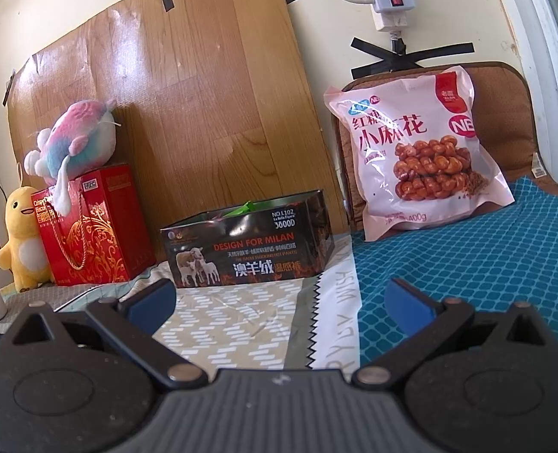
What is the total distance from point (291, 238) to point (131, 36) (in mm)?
499

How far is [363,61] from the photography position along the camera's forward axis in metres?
0.454

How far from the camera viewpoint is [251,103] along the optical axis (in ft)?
1.567

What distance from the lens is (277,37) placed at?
0.446 metres

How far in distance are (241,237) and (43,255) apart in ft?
1.530

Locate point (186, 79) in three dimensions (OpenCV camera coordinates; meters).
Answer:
(-0.158, -0.249, 0.488)

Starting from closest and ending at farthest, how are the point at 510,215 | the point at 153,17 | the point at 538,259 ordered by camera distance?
the point at 538,259
the point at 510,215
the point at 153,17

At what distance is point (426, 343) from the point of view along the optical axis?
0.066 metres

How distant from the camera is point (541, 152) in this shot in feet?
1.399

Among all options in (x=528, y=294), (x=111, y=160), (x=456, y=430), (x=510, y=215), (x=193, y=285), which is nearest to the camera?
(x=456, y=430)

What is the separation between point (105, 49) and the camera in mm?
501

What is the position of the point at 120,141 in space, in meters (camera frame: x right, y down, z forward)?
(-0.305, -0.159, 0.545)

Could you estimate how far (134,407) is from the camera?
4.5 cm

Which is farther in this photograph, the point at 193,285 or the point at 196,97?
the point at 196,97

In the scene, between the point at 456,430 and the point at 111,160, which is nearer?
the point at 456,430

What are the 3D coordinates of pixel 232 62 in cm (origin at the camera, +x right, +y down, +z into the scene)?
(-7.5, -26.5, 46.6)

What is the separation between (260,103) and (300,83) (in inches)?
2.80

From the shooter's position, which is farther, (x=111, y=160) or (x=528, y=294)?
(x=111, y=160)

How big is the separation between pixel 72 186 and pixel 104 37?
0.315m

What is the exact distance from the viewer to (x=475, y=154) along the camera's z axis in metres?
0.348

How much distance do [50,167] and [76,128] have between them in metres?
0.083

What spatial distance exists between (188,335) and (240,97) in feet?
1.204

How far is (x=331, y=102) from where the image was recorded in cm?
45.3
